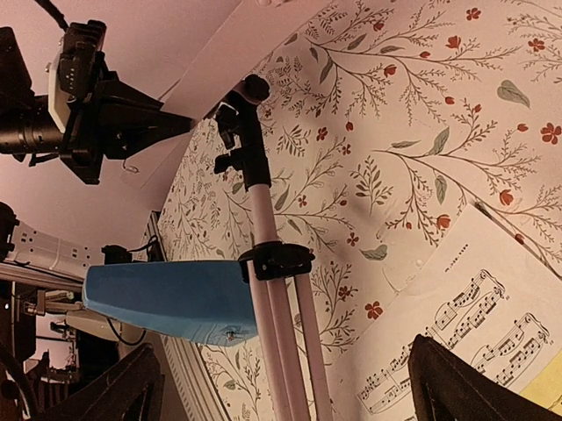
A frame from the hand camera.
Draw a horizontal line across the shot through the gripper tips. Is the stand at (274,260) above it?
Yes.
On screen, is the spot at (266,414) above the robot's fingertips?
No.
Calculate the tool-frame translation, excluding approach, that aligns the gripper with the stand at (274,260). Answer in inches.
Move 0.3 inches left and 1.5 inches down.
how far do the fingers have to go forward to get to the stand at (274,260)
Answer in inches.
4.5 inches ahead.
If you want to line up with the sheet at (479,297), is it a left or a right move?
Right for the sheet at (479,297).
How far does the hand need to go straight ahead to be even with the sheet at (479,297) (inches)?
About 2.6 inches along the axis.
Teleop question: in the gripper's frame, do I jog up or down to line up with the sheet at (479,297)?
It's down in the gripper's frame.
